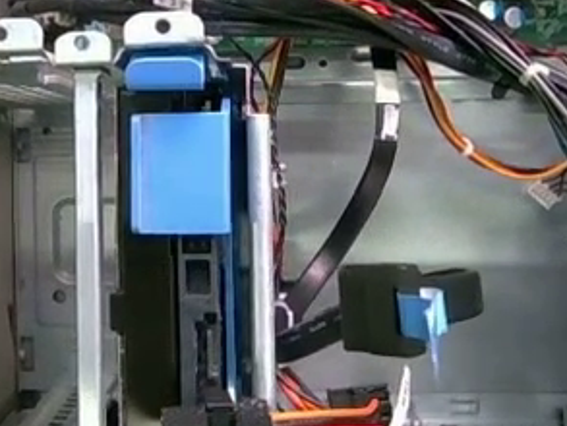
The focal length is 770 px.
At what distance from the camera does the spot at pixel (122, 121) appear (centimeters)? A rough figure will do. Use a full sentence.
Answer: The image puts the spot at pixel (122, 121) at a depth of 16 centimetres.
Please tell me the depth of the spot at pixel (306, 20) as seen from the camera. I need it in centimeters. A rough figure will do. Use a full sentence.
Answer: From where the picture was taken, the spot at pixel (306, 20) is about 24 centimetres away.
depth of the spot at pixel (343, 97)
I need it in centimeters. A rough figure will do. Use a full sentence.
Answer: The camera's distance to the spot at pixel (343, 97) comes out to 32 centimetres.
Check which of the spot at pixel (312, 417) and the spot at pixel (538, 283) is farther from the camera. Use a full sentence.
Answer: As for the spot at pixel (312, 417) and the spot at pixel (538, 283), the farther away is the spot at pixel (538, 283).
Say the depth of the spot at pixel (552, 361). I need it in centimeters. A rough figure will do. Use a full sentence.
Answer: The scene depth at the spot at pixel (552, 361) is 33 centimetres.
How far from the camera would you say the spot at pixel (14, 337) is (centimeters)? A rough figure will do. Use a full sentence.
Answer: The spot at pixel (14, 337) is at a depth of 31 centimetres.
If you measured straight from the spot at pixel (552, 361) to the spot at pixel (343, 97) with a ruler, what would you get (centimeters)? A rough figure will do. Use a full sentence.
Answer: Between the spot at pixel (552, 361) and the spot at pixel (343, 97), the distance is 14 centimetres.
